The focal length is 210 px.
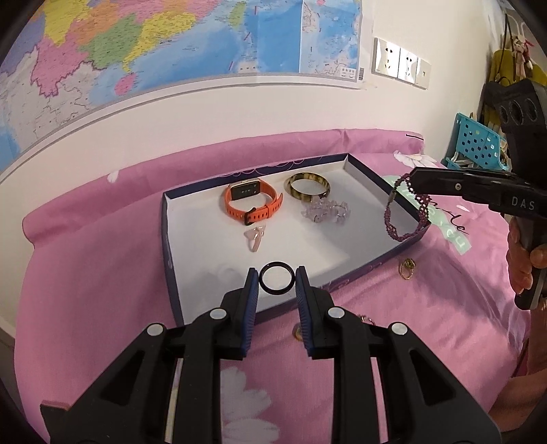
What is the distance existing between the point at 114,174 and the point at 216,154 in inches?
7.02

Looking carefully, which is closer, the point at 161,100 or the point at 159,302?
the point at 159,302

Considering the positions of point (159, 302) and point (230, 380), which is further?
point (159, 302)

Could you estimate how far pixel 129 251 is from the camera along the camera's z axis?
0.203 metres

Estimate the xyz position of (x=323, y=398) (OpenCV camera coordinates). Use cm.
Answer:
(3.7, 13.7, 11.6)

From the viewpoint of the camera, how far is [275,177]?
0.300m

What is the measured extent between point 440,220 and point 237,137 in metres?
0.363

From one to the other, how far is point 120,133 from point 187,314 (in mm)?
279

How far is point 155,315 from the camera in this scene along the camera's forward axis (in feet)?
0.515

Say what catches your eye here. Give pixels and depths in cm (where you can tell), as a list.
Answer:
- small gold ring [407,268]
- tray [170,239]
- thin black ring [276,282]
- dark red beaded chain [406,208]
- pink bed cover [102,273]: 17.7 cm
- glossy brown-yellow bangle [306,184]

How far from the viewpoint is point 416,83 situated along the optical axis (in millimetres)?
374

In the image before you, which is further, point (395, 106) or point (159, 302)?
point (395, 106)

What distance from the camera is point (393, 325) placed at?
0.215 feet

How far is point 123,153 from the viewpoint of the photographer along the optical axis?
0.846ft

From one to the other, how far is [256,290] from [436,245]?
0.863 feet

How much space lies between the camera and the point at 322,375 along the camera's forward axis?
0.427ft

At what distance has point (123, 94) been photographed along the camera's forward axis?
0.201 metres

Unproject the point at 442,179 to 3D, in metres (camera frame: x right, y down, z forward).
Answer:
(0.124, -0.031, 0.118)
